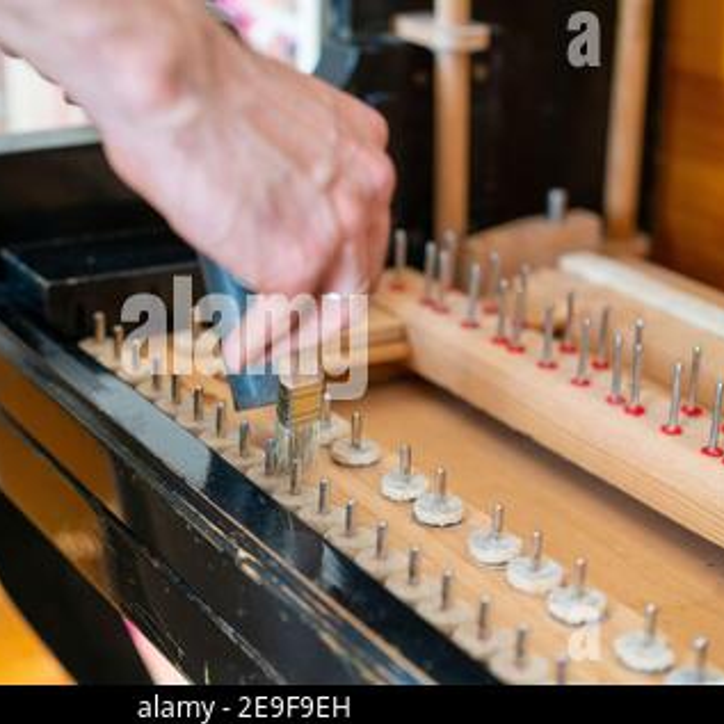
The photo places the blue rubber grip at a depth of 38.8 inches.
